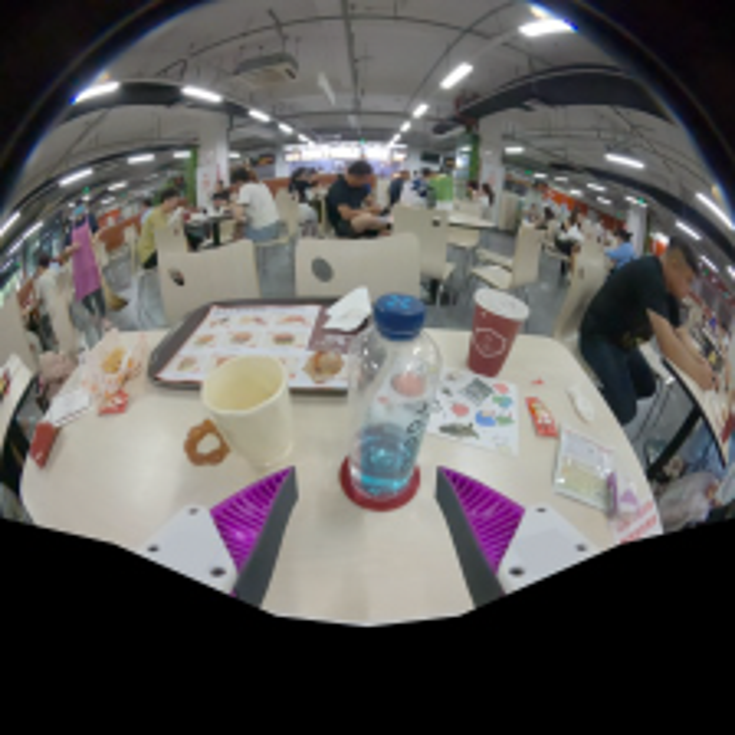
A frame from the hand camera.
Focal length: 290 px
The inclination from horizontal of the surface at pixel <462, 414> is 1 deg.
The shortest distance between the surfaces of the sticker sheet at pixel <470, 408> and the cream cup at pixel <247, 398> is 17.4 cm.
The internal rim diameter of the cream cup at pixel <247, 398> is 8.3 cm.
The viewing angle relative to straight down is 51 deg.
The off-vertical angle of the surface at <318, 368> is 89 deg.
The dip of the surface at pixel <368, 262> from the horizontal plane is 73 deg.
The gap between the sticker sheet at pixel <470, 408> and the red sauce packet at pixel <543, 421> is 1.5 cm.
